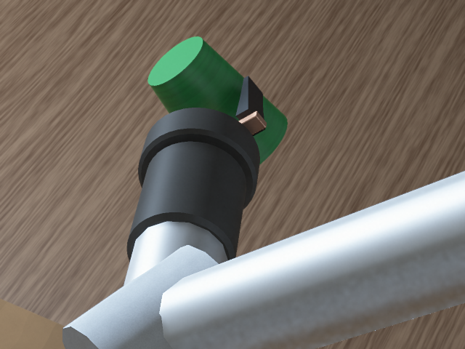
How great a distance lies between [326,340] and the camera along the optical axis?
54.3 centimetres

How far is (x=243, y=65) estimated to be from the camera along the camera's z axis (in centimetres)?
277.0

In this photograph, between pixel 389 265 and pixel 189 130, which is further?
pixel 189 130

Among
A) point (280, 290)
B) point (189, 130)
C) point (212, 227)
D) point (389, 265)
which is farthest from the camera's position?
point (189, 130)

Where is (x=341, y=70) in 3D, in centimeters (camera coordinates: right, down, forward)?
(27.3, -26.0, 274.7)

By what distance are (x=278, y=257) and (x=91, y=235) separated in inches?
74.24

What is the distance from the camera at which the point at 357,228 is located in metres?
0.52

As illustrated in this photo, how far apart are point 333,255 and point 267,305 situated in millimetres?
44

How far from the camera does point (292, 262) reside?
0.54 metres

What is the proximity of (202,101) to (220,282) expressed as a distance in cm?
23.0

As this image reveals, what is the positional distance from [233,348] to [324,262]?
0.07 meters

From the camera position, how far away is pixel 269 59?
9.129ft

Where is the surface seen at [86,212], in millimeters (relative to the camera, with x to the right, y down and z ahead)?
(-325, 85, 2447)

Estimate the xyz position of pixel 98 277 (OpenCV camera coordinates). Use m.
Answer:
(-0.283, 0.217, 2.322)

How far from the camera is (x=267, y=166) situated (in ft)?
8.29

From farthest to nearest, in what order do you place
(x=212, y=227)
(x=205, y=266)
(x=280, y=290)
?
(x=212, y=227) → (x=205, y=266) → (x=280, y=290)

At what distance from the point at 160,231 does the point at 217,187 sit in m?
0.05

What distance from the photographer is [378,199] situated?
2.45m

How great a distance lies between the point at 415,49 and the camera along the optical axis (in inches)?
109.92

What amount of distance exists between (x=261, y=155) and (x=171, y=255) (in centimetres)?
18.6

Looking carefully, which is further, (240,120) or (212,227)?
(240,120)

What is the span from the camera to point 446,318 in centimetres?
222.5
